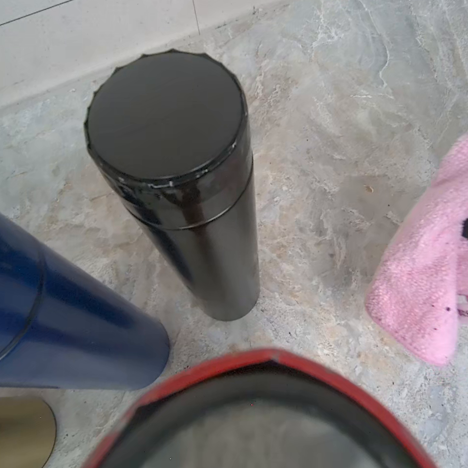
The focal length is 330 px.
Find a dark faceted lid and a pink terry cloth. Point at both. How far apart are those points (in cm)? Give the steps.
Dark faceted lid: pixel (168, 112), depth ≈ 12.5 cm
Pink terry cloth: pixel (435, 267), depth ≈ 20.0 cm
Gap in the image plane ≈ 15.5 cm
Depth gap = 20.0 − 12.5 = 7.5 cm
Straight-line distance = √(gap in the image plane² + depth gap²) = √(15.5² + 7.5²) = 17.2 cm
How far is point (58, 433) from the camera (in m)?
0.28
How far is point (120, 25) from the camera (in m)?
0.43
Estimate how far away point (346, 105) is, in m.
0.41
